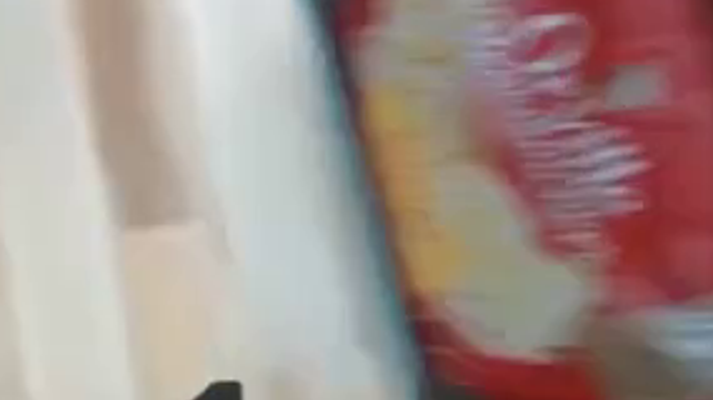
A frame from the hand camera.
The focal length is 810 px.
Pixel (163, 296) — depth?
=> 29.5 cm
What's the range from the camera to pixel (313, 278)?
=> 29.7 cm
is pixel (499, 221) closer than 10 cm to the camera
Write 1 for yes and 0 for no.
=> 0
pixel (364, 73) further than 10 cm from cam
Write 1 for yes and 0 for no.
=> 1
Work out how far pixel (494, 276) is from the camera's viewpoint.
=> 23.1 cm
